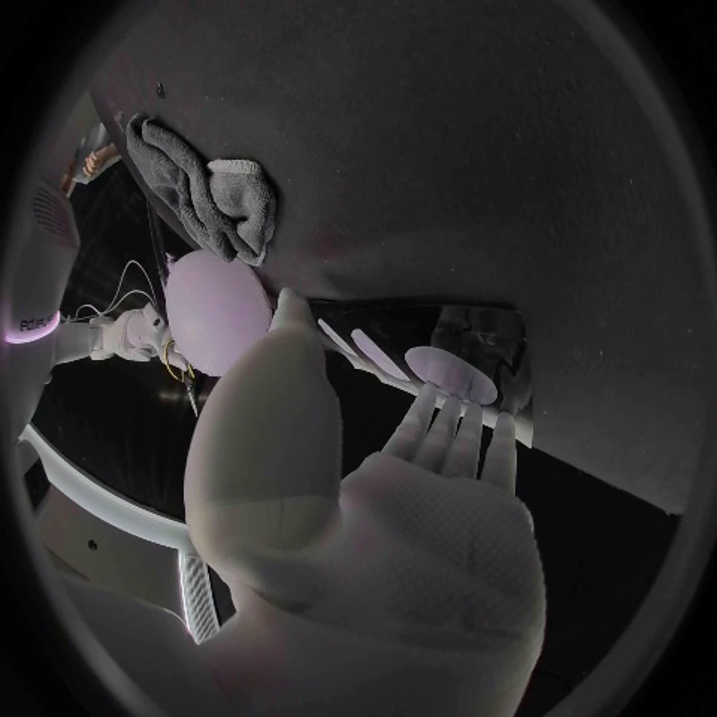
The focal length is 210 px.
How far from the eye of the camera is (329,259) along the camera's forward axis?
136mm

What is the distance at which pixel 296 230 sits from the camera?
126mm

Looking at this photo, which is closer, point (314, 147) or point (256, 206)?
point (314, 147)

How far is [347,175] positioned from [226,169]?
8.1cm

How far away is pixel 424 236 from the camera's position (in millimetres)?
76

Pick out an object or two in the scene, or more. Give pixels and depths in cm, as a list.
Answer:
- crumpled grey cloth (208, 193): 9.7 cm
- lilac balloon (218, 309): 24.0 cm

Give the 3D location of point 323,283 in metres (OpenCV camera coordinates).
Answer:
(-0.034, -0.056, 0.179)

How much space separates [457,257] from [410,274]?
1.24 inches

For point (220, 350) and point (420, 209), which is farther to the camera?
point (220, 350)

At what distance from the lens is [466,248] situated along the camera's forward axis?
0.07m

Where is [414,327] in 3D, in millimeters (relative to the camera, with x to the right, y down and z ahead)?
(38, -18, 137)

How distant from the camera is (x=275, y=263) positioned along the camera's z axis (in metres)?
0.20

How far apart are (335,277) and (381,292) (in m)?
0.04

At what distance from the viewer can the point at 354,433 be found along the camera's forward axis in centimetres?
71.4

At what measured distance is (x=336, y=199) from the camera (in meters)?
0.09

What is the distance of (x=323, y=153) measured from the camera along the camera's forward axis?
0.07 m

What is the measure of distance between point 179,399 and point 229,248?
1.36 meters

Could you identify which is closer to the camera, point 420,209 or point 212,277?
point 420,209
